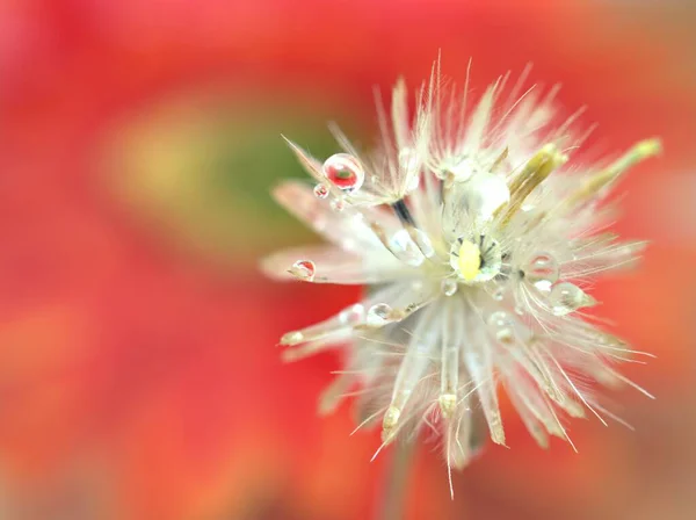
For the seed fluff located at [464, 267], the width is 0.6 inches.
